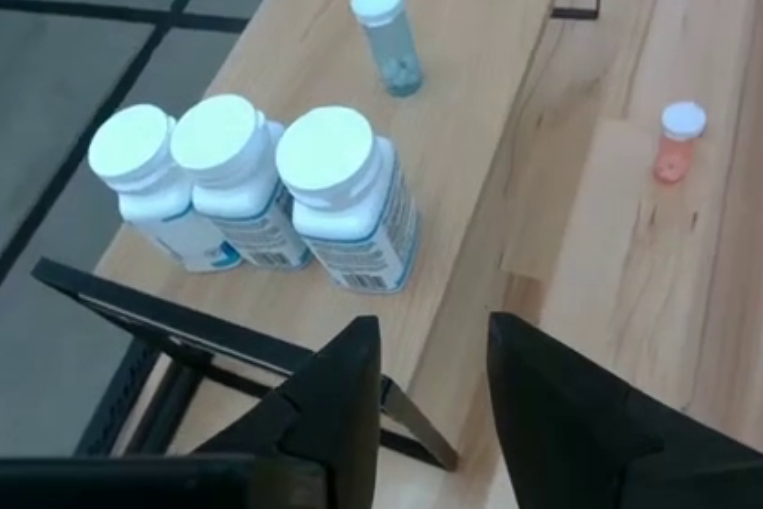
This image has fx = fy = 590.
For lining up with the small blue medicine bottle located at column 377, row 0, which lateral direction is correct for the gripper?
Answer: left
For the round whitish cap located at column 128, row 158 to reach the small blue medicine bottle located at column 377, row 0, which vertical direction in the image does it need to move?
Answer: up
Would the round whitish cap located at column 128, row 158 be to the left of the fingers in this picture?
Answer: yes
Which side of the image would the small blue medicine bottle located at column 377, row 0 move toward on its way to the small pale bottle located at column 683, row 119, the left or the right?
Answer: right
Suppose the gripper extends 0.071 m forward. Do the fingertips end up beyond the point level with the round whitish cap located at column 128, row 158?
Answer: no
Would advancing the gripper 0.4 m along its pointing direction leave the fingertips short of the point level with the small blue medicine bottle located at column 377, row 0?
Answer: no
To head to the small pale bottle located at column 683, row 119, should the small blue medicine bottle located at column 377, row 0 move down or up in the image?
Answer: down
